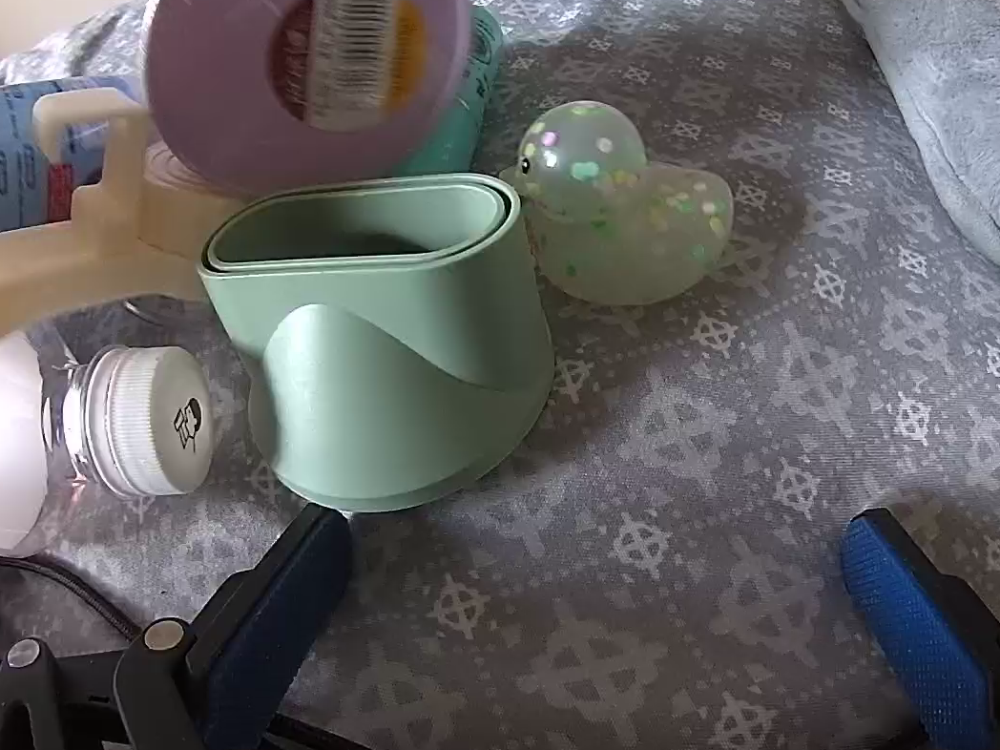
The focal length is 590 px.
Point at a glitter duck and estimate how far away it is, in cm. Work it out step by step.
Location: (618, 216)
Edge pixels: (519, 155), (705, 276)
Apparent span = √((705 − 519)² + (276 − 155)²) = 222 px
Physical span ≈ 5.3 cm
Distance from the camera = focal length × physical span ÷ apparent span = 590 × 5.3 ÷ 222 = 14.1 cm
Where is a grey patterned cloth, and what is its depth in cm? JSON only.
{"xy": [781, 459], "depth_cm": 12.2}
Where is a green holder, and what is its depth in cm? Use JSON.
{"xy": [399, 353], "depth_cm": 10.4}
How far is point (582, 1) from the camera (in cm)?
26.6
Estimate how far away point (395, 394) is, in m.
0.10
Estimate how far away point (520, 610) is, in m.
0.10
